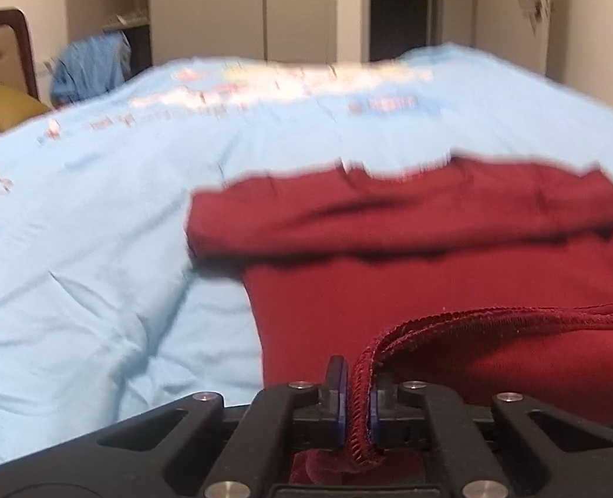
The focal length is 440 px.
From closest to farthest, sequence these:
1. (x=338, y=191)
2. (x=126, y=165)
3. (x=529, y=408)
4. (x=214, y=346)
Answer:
(x=529, y=408) < (x=214, y=346) < (x=338, y=191) < (x=126, y=165)

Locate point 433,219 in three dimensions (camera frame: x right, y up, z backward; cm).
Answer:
(12.2, 2.8, -41.0)

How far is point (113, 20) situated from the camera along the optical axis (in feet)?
9.323

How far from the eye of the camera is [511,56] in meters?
2.328

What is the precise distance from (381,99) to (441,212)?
68.8cm

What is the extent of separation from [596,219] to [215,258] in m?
0.380

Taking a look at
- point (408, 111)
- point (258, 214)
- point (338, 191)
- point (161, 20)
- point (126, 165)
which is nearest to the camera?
point (258, 214)

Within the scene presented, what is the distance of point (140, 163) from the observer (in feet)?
2.192

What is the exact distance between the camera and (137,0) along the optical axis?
122.27 inches

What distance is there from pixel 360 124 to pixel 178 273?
1.867 feet

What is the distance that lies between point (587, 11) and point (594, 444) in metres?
2.799

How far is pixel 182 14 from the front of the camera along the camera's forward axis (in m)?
2.665

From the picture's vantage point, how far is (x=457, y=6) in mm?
3590

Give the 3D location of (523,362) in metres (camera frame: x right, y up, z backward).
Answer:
(0.090, -0.048, -0.164)

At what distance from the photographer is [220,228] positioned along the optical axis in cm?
38.8

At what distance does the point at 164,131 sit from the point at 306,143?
0.349 m

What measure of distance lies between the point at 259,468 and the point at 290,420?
28 mm

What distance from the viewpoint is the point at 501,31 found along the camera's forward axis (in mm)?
2362

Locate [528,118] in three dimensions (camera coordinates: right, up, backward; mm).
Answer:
(464, 283, -820)

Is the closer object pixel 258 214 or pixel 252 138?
pixel 258 214

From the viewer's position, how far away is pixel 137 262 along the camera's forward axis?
0.367 m

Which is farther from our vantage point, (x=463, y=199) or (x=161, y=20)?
(x=161, y=20)

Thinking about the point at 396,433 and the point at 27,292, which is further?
the point at 27,292
